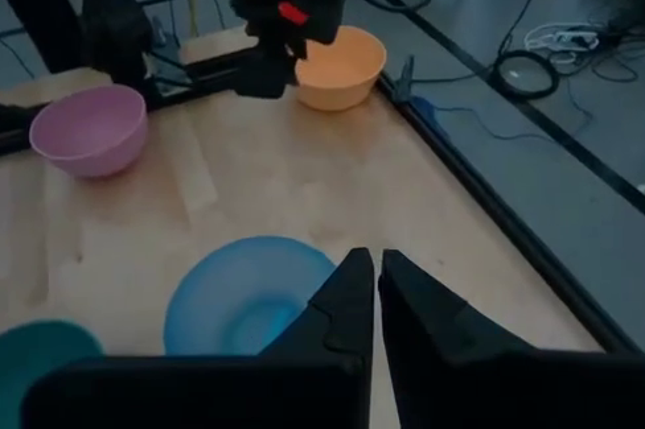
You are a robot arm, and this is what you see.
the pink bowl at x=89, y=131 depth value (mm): 623
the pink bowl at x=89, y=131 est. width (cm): 14.5
